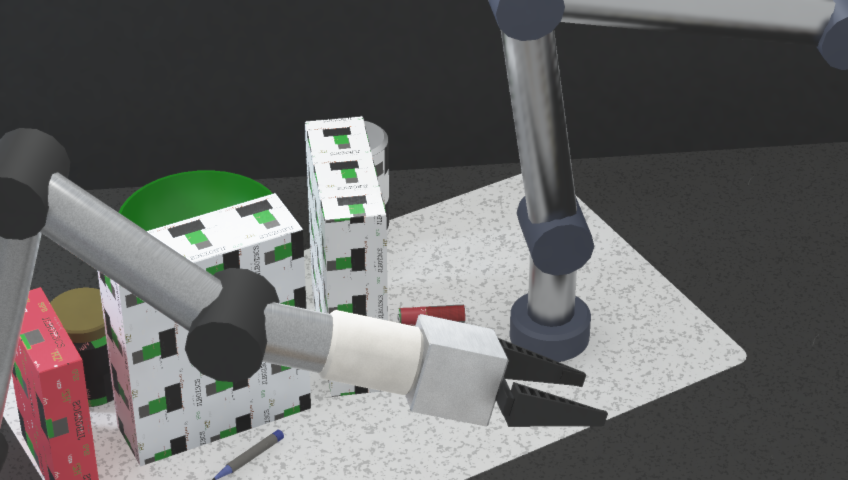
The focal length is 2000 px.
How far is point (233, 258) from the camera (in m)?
1.73
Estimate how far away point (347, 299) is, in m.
1.82
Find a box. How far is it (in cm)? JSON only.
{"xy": [346, 225], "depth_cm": 177.3}
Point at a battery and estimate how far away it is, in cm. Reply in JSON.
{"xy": [438, 311], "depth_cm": 196.9}
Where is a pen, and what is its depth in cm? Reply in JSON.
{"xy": [250, 454], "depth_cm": 182.2}
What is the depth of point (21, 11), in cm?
228.6
